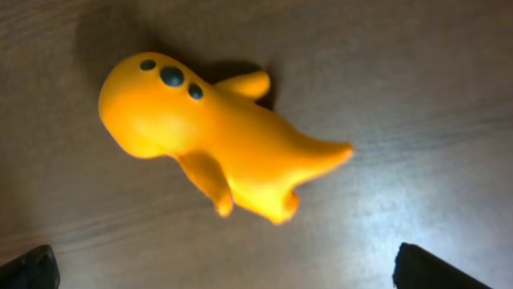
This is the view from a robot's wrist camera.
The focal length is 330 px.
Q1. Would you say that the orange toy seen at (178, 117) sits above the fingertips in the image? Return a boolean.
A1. True.

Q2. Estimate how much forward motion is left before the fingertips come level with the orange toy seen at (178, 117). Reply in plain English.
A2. The fingertips would draw level with the orange toy seen at (178, 117) after a forward move of 10 cm.

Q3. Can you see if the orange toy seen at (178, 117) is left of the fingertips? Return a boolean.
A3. true

